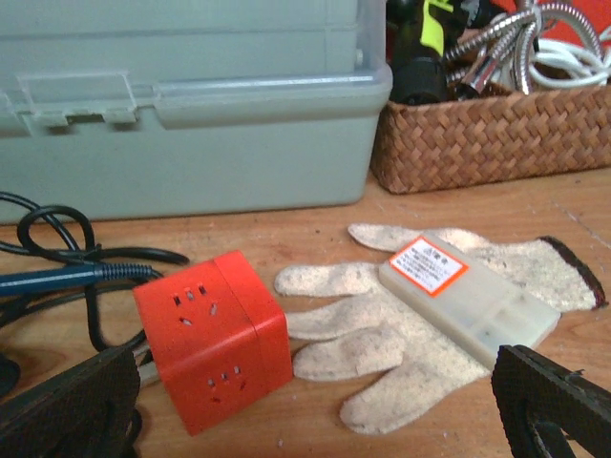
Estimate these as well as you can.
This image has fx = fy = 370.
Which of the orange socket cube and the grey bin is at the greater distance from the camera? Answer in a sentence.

Seen from the camera, of the orange socket cube and the grey bin the further one is the grey bin.

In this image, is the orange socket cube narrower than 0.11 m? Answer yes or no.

yes

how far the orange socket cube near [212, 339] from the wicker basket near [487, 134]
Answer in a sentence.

The wicker basket lies at a distance from the orange socket cube of about 0.285 m.

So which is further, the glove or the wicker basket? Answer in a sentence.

Of the glove and the wicker basket, the one with the larger depth is the wicker basket.

